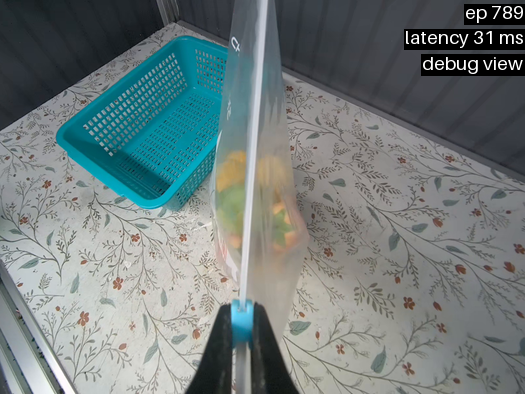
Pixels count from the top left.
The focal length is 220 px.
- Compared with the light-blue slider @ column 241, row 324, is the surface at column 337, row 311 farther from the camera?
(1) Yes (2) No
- 1
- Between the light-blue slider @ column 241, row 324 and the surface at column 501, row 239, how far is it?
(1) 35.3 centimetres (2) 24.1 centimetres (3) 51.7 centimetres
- 3
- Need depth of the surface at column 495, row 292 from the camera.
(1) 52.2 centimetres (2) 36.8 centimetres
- 2
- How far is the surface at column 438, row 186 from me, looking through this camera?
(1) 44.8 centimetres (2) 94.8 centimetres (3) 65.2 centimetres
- 1
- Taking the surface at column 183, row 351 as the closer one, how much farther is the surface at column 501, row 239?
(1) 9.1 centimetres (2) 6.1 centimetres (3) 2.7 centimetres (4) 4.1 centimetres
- 1
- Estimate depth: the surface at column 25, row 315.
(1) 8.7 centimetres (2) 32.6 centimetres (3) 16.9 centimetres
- 2
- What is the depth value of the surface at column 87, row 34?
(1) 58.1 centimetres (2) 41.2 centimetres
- 1
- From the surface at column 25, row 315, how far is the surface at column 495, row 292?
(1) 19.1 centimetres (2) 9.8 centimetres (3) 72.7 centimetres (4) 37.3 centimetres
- 3
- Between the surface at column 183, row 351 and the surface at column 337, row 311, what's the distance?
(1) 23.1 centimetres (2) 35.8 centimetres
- 1
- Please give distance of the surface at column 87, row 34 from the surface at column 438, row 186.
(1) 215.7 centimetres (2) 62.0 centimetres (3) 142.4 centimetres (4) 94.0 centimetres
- 4
